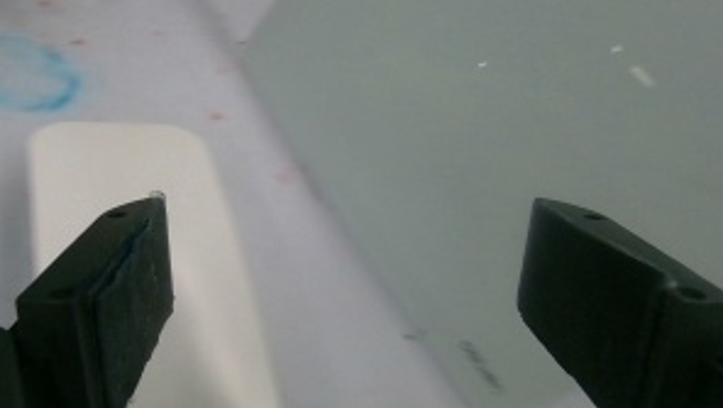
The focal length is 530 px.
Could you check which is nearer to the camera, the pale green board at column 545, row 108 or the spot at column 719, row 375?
The spot at column 719, row 375, by the look of it.
